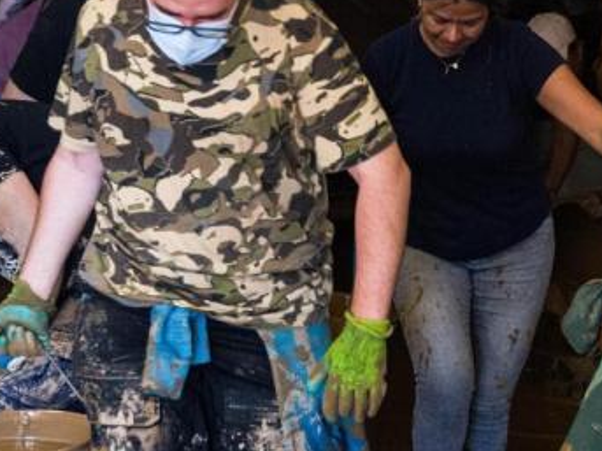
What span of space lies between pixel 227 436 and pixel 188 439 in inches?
3.3

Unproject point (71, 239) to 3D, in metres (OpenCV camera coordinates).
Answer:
(-0.49, 0.03, 5.09)

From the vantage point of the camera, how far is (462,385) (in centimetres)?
579

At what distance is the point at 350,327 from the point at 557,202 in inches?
106

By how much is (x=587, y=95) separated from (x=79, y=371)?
1.40 meters

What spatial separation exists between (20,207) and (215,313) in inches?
26.7

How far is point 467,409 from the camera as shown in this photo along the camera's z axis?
5.87m

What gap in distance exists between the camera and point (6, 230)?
5.44 meters

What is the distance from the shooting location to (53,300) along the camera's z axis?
16.9 feet

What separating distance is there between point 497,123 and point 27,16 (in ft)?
6.83

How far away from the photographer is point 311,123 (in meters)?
4.81

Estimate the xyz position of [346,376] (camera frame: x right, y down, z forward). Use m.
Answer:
(0.09, 0.31, 4.96)

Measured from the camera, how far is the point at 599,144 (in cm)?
544

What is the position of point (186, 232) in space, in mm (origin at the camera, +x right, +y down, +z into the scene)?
(-229, 14, 4817)

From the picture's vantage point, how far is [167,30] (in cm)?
471

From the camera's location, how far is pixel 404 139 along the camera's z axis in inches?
225

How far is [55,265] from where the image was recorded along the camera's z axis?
507 centimetres

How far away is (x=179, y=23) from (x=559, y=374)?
336 cm
